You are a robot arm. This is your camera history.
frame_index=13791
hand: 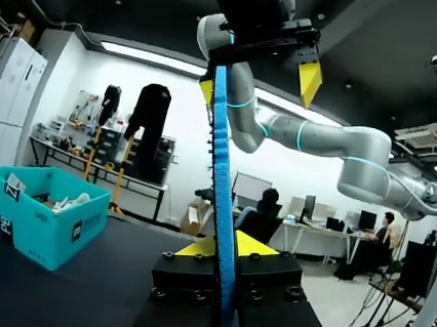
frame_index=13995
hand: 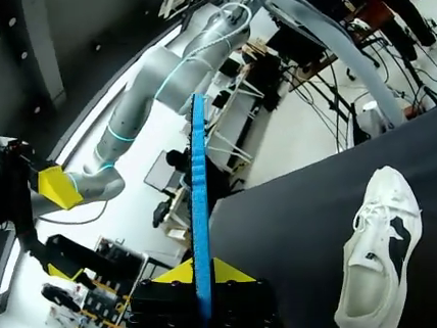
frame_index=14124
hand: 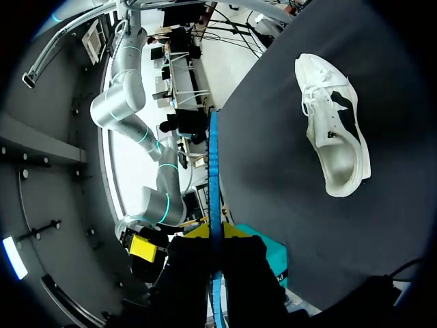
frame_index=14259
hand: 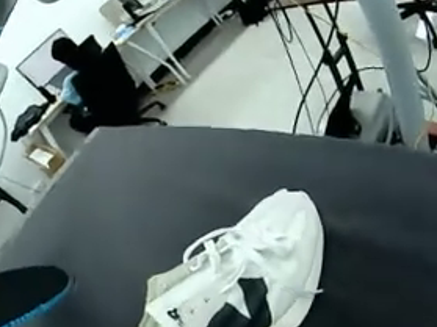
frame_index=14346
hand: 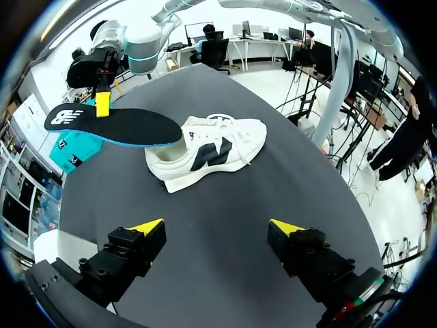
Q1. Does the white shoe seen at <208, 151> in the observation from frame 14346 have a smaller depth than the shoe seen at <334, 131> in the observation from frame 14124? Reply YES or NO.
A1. NO

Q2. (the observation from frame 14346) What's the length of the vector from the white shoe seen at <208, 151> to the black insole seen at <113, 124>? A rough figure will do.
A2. about 0.2 m

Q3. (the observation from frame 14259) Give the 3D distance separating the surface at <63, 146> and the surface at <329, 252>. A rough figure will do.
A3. about 3.0 m

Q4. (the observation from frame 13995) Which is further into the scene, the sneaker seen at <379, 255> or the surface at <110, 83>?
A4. the surface at <110, 83>

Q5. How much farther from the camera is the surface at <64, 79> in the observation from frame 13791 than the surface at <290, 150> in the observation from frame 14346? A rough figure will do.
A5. 2.4 m

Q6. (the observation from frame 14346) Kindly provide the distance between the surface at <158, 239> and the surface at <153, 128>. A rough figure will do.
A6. about 0.2 m

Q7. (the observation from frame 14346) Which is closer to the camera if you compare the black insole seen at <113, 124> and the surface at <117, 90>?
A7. the black insole seen at <113, 124>

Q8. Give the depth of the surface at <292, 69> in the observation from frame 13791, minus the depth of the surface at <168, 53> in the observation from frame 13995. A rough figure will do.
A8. 2.6 m

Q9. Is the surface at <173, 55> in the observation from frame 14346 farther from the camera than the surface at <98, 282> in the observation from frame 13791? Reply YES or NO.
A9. YES

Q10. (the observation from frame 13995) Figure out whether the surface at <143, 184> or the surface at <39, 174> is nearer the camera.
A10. the surface at <39, 174>

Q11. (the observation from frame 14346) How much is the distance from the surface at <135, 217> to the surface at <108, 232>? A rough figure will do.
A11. about 0.1 m

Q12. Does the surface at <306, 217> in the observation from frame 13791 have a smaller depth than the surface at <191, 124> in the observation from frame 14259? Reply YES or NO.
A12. NO

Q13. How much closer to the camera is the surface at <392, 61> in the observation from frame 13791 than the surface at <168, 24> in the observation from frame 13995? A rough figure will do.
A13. 1.7 m

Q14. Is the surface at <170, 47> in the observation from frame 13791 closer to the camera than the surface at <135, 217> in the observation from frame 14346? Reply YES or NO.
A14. NO

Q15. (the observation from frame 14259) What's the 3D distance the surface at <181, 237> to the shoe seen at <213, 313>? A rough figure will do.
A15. about 0.2 m

